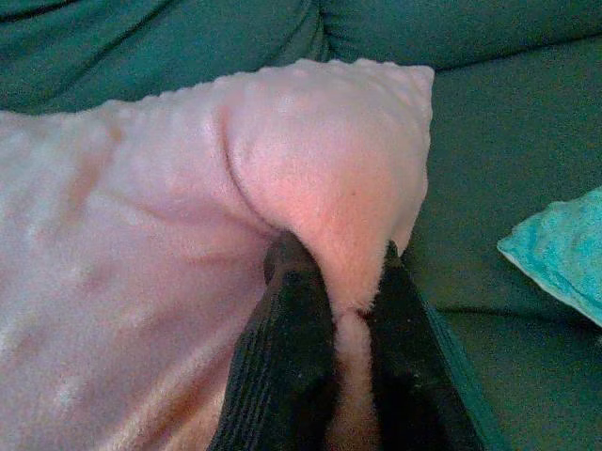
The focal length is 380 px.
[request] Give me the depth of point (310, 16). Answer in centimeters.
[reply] 38.6
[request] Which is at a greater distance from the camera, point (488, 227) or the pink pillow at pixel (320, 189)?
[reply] point (488, 227)
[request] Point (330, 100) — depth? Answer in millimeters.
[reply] 105
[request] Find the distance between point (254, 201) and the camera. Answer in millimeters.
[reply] 98
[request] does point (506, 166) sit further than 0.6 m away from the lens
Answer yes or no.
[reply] No.
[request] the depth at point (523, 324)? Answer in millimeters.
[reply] 236
